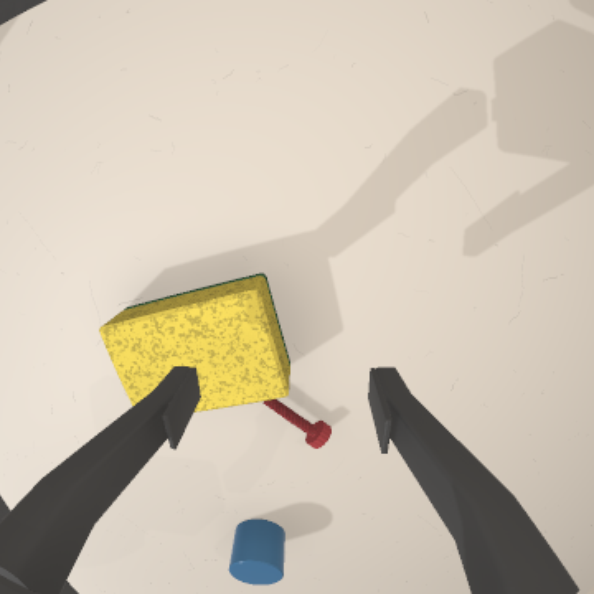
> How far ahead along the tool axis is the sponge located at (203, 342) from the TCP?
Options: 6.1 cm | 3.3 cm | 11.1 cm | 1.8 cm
3.3 cm
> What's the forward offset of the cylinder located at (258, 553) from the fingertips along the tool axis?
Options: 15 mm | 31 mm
31 mm
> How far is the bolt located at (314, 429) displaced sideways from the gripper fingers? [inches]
0.6 in to the right
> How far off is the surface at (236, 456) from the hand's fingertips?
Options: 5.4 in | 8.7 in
5.4 in
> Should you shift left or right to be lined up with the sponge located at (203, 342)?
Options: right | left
left
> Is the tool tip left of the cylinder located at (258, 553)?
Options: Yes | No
No
